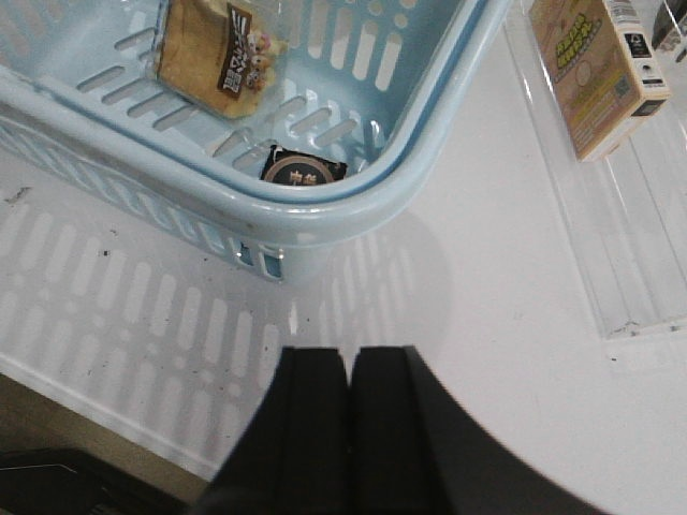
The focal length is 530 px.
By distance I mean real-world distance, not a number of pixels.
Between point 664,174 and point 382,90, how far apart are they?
24.7 cm

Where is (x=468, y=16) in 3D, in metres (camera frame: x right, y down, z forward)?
(0.055, -0.099, 0.230)

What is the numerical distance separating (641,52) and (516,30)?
136mm

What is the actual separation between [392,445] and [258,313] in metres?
0.28

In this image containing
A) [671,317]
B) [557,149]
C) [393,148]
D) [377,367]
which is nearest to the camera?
[377,367]

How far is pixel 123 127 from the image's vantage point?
0.637ft

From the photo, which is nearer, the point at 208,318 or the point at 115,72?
the point at 208,318

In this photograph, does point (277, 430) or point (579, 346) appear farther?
point (579, 346)

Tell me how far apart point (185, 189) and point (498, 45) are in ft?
1.25

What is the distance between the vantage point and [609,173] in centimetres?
43.4

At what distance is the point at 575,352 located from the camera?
37.3 cm

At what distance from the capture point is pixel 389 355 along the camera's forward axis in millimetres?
113

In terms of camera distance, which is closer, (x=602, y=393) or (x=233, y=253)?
(x=233, y=253)

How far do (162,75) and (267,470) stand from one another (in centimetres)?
35.5

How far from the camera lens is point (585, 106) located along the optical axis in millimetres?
411

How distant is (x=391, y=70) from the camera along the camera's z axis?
0.38 m

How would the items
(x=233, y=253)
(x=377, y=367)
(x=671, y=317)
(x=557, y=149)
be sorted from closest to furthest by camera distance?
(x=377, y=367), (x=233, y=253), (x=671, y=317), (x=557, y=149)

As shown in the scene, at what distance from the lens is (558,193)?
1.385 feet

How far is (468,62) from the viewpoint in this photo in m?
0.22

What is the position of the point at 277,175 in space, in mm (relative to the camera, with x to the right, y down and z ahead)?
(-43, -47, 359)

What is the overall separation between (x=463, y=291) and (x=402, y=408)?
0.975ft

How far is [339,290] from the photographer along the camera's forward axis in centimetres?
37.2

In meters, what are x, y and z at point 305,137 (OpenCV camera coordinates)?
(-0.027, -0.082, 0.406)
